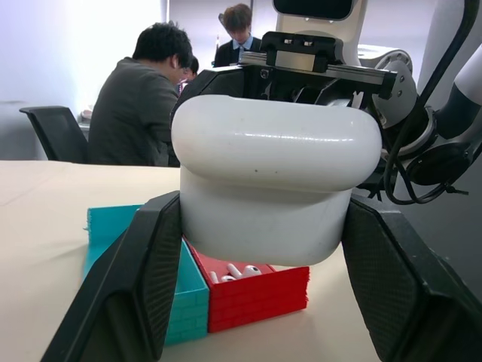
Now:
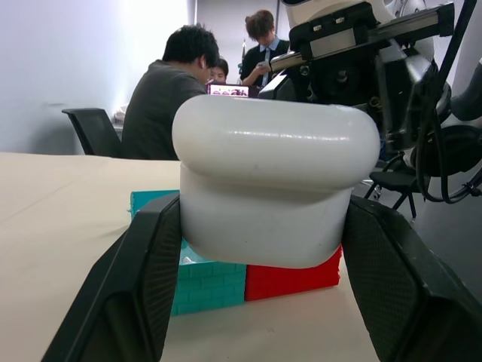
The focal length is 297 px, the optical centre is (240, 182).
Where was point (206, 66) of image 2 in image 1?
[179, 66]
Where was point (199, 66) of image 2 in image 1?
[171, 66]
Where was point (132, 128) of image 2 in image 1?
[100, 129]
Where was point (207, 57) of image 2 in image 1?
[180, 57]
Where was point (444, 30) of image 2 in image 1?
moved
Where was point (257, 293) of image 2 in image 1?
[221, 324]
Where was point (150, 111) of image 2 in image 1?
[117, 111]
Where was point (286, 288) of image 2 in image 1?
[252, 315]
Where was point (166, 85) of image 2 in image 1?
[135, 84]
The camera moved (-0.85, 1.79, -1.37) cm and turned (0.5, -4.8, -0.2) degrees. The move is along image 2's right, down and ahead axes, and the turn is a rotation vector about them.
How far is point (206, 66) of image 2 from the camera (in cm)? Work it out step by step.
In image 1: (179, 66)
Lens distortion: small
Without the rotation = (179, 66) rotated by (-0.5, 4.8, 0.2) degrees = (205, 70)
Parallax in y = 70 - 66 = 4 px, too small to triangulate
Depth by eye ≈ 101.6 cm
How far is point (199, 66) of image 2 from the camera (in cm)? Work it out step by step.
In image 1: (171, 66)
Lens distortion: small
Without the rotation = (171, 66) rotated by (-0.5, 4.8, 0.2) degrees = (197, 71)
Parallax in y = 71 - 66 = 5 px, too small to triangulate
Depth by eye ≈ 100.3 cm
